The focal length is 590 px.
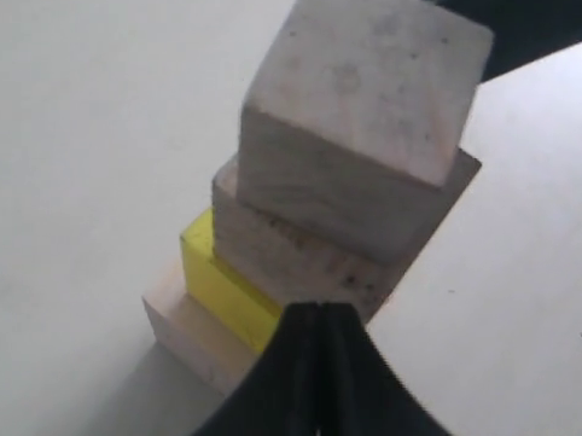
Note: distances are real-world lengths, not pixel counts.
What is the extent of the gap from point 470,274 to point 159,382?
0.594ft

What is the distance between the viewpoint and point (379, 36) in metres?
0.110

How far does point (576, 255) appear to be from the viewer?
35.9cm

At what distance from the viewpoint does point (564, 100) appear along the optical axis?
0.408m

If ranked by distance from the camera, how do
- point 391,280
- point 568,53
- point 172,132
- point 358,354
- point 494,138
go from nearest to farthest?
point 358,354, point 391,280, point 172,132, point 494,138, point 568,53

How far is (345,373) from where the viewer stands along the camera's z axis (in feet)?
0.291

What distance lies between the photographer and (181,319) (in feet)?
0.772

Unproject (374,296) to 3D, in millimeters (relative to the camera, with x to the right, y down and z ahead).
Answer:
(19, 18, 136)

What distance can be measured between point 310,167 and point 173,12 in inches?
12.75

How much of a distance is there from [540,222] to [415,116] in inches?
11.58

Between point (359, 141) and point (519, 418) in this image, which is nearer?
point (359, 141)

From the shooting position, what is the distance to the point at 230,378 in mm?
242

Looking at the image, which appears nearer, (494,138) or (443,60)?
(443,60)

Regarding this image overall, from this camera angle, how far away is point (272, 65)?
10.7 centimetres

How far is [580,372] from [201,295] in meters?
0.228

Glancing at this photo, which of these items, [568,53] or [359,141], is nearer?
[359,141]

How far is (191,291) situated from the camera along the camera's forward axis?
23.1 centimetres

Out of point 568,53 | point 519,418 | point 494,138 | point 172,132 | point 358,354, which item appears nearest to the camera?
point 358,354

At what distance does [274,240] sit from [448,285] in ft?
0.727

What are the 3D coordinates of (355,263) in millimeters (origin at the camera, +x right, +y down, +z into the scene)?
(15, 11, 137)

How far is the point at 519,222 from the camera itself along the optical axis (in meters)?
0.363

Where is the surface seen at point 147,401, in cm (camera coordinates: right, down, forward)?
(-6.9, 8.8, 29.7)

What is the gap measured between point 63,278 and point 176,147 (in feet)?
0.315
